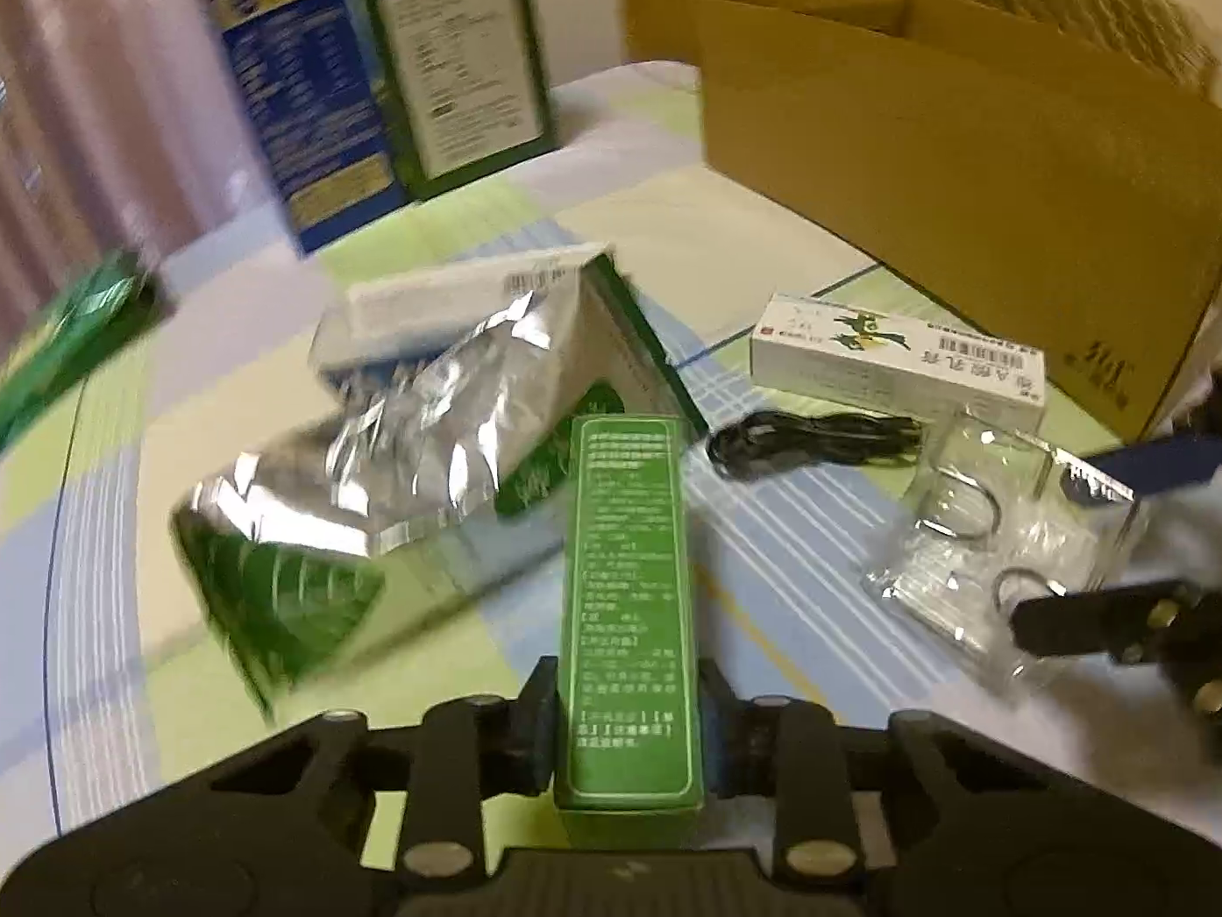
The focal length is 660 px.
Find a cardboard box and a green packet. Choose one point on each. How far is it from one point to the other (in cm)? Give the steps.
Cardboard box: at (1097, 216), depth ~ 18.8 cm
Green packet: at (366, 525), depth ~ 18.7 cm
Offset across the image ~ 28.9 cm
Depth offset = 18.8 - 18.7 = 0.1 cm
Total distance = sqrt(offset across the image**2 + depth offset**2) = sqrt(28.9**2 + 0.1**2) = 28.9 cm
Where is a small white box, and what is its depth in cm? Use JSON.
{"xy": [829, 351], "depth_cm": 24.8}
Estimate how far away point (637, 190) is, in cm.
39.8
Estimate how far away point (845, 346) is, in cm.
24.8
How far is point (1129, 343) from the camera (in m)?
0.206
